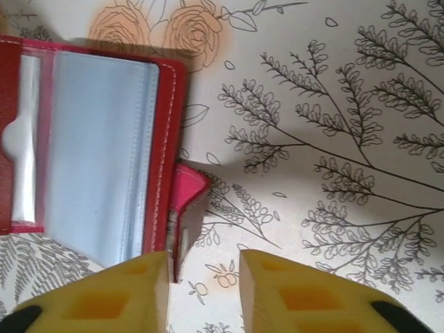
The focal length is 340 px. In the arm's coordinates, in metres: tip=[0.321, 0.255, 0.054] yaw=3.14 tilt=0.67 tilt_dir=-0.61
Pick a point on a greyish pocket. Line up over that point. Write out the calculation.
Greyish pocket: pixel (98, 164)
Where the gripper would land: (261, 224)
Offset right in the image ≈ -0.073 m
Offset up in the image ≈ 0.020 m
Image right, in the arm's axes = (cos(yaw), sin(yaw)) = (cos(3.14), sin(3.14)) = (-1.000, 0.002)
Image up, in the arm's axes = (-sin(yaw), cos(yaw)) = (-0.002, -1.000)
Move = offset right × image right + offset up × image up = -0.073 × (-1.000, 0.002) + 0.020 × (-0.002, -1.000) = (0.073, -0.020) m
Target = tip + move = (0.321, 0.255) + (0.073, -0.020) = (0.394, 0.235) m
Distance to move = √(0.073² + (-0.020)²) = 0.076 m
Lined up before moving (within 0.02 m)? 0.076 ≥ 0.02, so no
